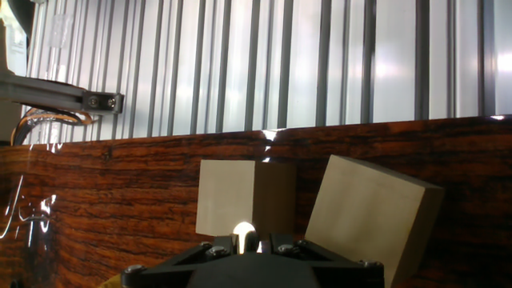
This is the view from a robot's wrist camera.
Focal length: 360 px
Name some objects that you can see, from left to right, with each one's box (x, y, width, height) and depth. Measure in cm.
1. beige rectangular block: [196, 160, 100, 78], 27.7 cm
2. beige rectangular block: [306, 155, 138, 132], 21.4 cm

